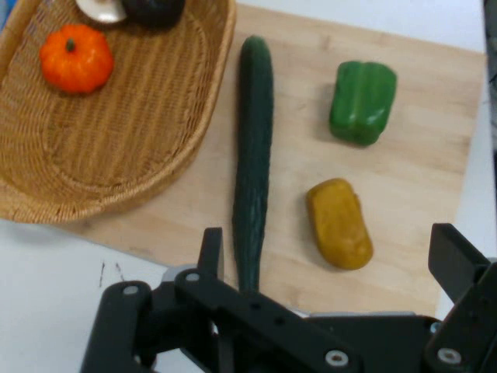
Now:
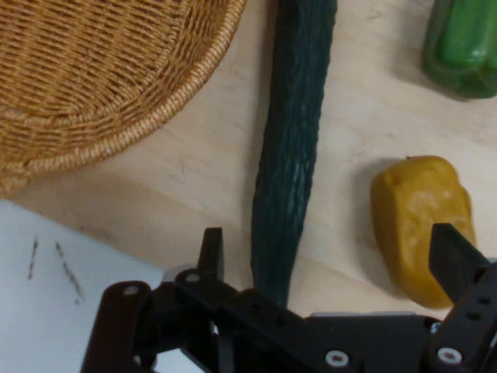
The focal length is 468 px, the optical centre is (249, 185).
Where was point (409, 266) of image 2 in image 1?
[324, 240]
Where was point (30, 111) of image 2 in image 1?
[99, 184]
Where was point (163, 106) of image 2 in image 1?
[171, 163]
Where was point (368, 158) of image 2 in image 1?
[305, 189]
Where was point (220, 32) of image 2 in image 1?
[199, 123]
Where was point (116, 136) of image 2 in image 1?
[147, 181]
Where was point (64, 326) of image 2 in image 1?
hidden
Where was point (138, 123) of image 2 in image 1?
[158, 173]
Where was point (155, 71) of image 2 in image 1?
[170, 153]
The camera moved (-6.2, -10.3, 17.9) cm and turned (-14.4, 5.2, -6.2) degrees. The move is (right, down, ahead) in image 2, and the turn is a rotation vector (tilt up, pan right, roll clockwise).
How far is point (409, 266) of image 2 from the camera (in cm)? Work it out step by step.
Match in image 1: (324, 240)
Lens distortion: small
Without the rotation = (324, 240) rotated by (14.4, -5.2, 6.2) degrees = (281, 127)
Disparity in y = 127 - 266 = -139 px
Pixels from centre = 127 - 185 = -58 px
Depth = (focal length × move down - pixels from centre × move ahead) / disparity = (468 × (-10.3) - (-58) × 17.9) / (-139) = (-4820.4 - (-1038.2)) / (-139) = -3782.2 / (-139) = 27.2 cm
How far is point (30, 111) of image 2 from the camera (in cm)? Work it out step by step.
Match in image 1: (99, 184)
Lens distortion: small
Without the rotation = (99, 184) rotated by (14.4, -5.2, 6.2) degrees = (51, 42)
Disparity in y = 42 - 111 = -69 px
Pixels from centre = 42 - 185 = -143 px
Depth = (focal length × move down - pixels from centre × move ahead) / disparity = (468 × (-10.3) - (-143) × 17.9) / (-69) = (-4820.4 - (-2559.7)) / (-69) = -2260.7 / (-69) = 32.8 cm
